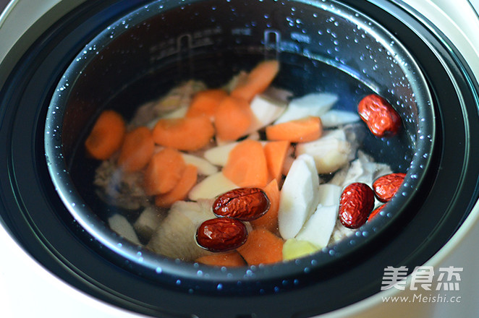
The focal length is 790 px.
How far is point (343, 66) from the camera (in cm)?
52.8
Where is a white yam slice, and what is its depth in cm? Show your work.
Pixel: (298, 196)
Opposite edges: (286, 238), (308, 155)
Size in the image = √((308 - 286)² + (238 - 155)²) = 86 px
Actual size ≈ 5.1 cm
Distance = focal length · actual size / size in the image = 790 · 5.1 / 86 = 46.8 cm
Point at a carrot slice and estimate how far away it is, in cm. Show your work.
Pixel: (184, 133)
Opposite edges: (153, 134), (214, 131)
Size in the image = √((214 - 153)² + (134 - 131)²) = 61 px
Actual size ≈ 4.0 cm
Distance = focal length · actual size / size in the image = 790 · 4.0 / 61 = 51.8 cm
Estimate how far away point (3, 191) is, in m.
0.412
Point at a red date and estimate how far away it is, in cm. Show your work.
Pixel: (242, 204)
Opposite edges: (213, 207), (269, 202)
Size in the image = √((269 - 213)² + (207 - 202)²) = 56 px
Actual size ≈ 3.3 cm
Distance = focal length · actual size / size in the image = 790 · 3.3 / 56 = 46.6 cm
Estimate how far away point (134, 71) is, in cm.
52.8
